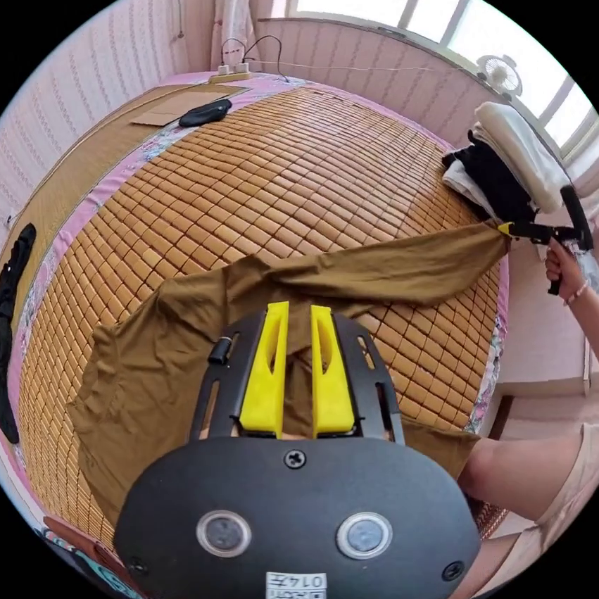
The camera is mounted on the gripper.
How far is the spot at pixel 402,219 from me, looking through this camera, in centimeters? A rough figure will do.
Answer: ~36 centimeters
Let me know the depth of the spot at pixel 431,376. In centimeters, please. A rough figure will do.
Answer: ~27 centimeters
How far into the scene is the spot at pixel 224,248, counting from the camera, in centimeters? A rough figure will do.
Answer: ~30 centimeters
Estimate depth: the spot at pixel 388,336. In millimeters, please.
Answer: ~280 millimeters
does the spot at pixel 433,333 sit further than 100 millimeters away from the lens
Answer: yes
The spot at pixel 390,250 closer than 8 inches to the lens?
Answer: no
